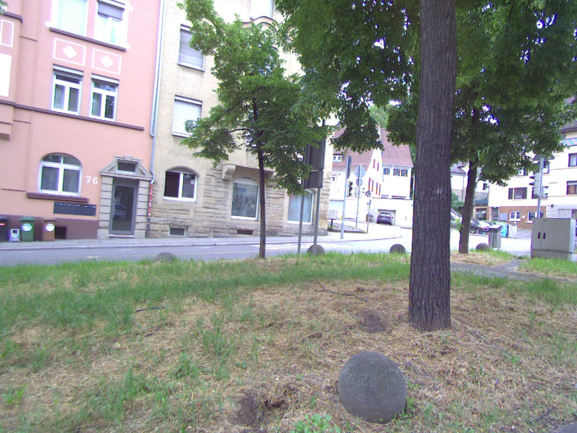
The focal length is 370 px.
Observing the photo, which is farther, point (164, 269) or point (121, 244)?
point (121, 244)

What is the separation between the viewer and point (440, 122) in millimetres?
4058

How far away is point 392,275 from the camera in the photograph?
648 centimetres

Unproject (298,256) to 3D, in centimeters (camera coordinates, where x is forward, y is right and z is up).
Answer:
(892, 23, -93)

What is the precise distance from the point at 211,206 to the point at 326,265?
39.3 feet

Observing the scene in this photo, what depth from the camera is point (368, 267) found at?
673cm

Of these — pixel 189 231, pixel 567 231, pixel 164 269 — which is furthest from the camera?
pixel 189 231

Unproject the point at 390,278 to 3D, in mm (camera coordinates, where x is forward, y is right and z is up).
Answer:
(6281, 1746, -1025)

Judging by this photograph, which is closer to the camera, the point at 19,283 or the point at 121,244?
the point at 19,283

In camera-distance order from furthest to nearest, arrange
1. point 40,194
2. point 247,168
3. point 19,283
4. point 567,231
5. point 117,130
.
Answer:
point 247,168
point 117,130
point 40,194
point 567,231
point 19,283

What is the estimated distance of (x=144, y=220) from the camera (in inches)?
656

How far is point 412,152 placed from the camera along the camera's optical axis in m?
4.11

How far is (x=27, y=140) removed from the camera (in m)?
14.5

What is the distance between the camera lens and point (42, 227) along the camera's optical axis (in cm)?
1424

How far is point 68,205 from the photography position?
15241 millimetres

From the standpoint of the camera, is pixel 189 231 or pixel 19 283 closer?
pixel 19 283

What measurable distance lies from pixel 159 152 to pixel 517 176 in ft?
161

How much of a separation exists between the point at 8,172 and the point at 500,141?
1721 centimetres

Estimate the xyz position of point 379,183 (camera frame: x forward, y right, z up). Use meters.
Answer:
(54.19, 13.34, 4.62)

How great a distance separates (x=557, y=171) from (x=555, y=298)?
151 feet

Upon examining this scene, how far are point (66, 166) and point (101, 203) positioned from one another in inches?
78.7

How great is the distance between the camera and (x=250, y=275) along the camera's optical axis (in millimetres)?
6222

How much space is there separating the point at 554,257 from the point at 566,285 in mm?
5322
